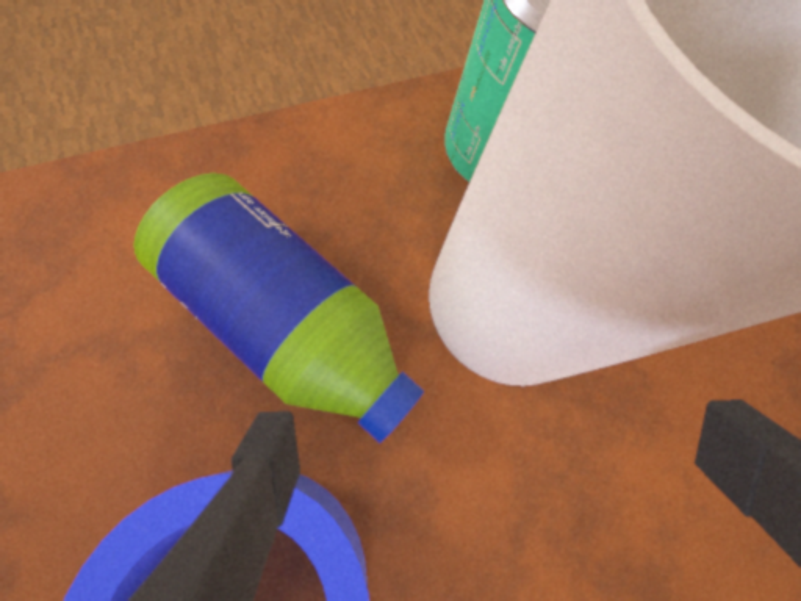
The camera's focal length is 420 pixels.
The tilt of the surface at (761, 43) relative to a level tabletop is 90°.
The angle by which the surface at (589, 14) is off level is 90°.
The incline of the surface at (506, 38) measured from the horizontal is 90°.
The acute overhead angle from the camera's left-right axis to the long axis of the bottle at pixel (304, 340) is 41°.
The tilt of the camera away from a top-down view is 20°.
